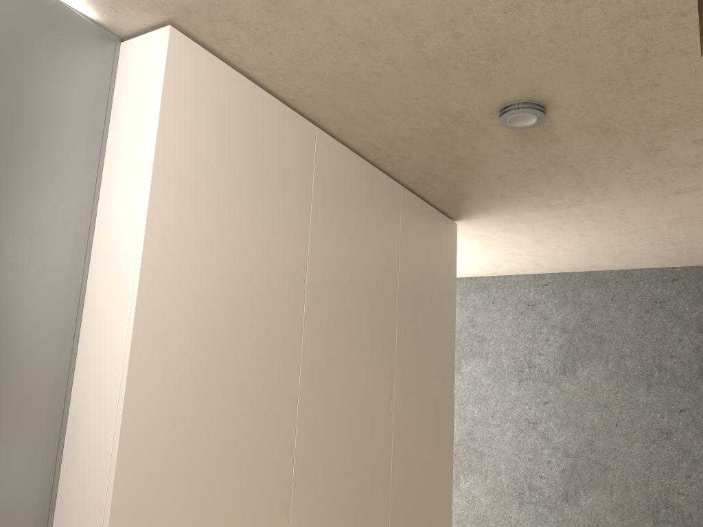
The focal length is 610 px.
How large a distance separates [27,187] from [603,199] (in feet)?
9.13

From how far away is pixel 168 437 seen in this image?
1751 mm

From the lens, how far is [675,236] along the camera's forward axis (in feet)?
12.9

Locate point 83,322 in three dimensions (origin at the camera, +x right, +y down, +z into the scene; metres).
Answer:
(-0.78, 0.17, 1.78)

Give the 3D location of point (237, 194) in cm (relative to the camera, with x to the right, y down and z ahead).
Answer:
(-39, -23, 207)

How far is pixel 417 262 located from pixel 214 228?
1.55 meters

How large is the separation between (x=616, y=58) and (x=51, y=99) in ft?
5.60

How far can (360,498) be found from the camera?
2642mm

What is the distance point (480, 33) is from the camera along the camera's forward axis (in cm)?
184

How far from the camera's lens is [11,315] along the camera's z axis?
61.6 inches

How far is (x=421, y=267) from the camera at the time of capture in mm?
3337

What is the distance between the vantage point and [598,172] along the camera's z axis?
291 centimetres

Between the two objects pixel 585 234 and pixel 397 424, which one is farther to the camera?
pixel 585 234

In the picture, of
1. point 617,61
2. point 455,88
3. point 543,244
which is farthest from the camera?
point 543,244

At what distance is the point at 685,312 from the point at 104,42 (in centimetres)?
449

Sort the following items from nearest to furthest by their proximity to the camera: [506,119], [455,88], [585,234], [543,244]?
1. [455,88]
2. [506,119]
3. [585,234]
4. [543,244]

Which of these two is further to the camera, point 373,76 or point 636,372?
point 636,372

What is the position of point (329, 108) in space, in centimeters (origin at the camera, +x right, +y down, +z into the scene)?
(-9, -61, 239)

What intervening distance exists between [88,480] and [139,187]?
0.82 metres

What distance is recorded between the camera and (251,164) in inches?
84.4

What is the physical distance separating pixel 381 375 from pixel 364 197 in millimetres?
843

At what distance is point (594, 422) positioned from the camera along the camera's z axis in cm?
487

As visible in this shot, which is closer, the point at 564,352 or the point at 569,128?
the point at 569,128
